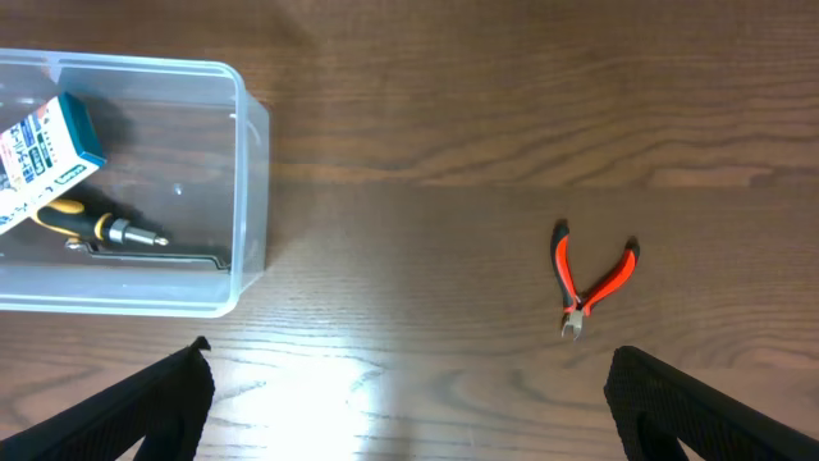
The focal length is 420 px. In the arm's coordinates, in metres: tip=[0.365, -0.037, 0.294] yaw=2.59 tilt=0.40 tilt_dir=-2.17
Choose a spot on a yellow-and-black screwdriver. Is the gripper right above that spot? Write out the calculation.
Yellow-and-black screwdriver: pixel (60, 217)
Spot straight below the gripper: (401, 255)
Offset right in the image ≈ -0.305 m
Offset up in the image ≈ 0.036 m
Image right, in the arm's axes = (cos(yaw), sin(yaw)) = (cos(2.59), sin(2.59)) = (-0.852, 0.524)
Image up, in the arm's axes = (-sin(yaw), cos(yaw)) = (-0.524, -0.852)
Move = offset right * image right + offset up * image up = -0.305 * (-0.852, 0.524) + 0.036 * (-0.524, -0.852) = (0.241, -0.190) m
Target = tip + move = (0.365, -0.037) + (0.241, -0.190) = (0.606, -0.227) m
Distance to move = sqrt(0.241^2 + (-0.190)^2) = 0.307 m
Lined up (within 0.02 m)? 0.307 >= 0.02, so no
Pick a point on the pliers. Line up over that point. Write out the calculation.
Pliers: pixel (579, 302)
Spot straight below the gripper: (401, 255)
Offset right in the image ≈ 0.172 m
Offset up in the image ≈ -0.045 m
Image right, in the arm's axes = (cos(yaw), sin(yaw)) = (cos(2.59), sin(2.59)) = (-0.852, 0.524)
Image up, in the arm's axes = (-sin(yaw), cos(yaw)) = (-0.524, -0.852)
Move = offset right * image right + offset up * image up = 0.172 * (-0.852, 0.524) + (-0.045) * (-0.524, -0.852) = (-0.123, 0.128) m
Target = tip + move = (0.365, -0.037) + (-0.123, 0.128) = (0.242, 0.091) m
Distance to move = sqrt((-0.123)^2 + 0.128^2) = 0.178 m
Already lined up (within 0.02 m)? 0.178 >= 0.02, so no
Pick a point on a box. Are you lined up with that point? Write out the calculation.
Box: pixel (177, 115)
Spot straight below the gripper: (401, 255)
Offset right in the image ≈ -0.213 m
Offset up in the image ≈ 0.132 m
Image right, in the arm's axes = (cos(yaw), sin(yaw)) = (cos(2.59), sin(2.59)) = (-0.852, 0.524)
Image up, in the arm's axes = (-sin(yaw), cos(yaw)) = (-0.524, -0.852)
Move = offset right * image right + offset up * image up = -0.213 * (-0.852, 0.524) + 0.132 * (-0.524, -0.852) = (0.112, -0.224) m
Target = tip + move = (0.365, -0.037) + (0.112, -0.224) = (0.477, -0.261) m
Distance to move = sqrt(0.112^2 + (-0.224)^2) = 0.250 m
Lined up (within 0.02 m)? 0.250 >= 0.02, so no
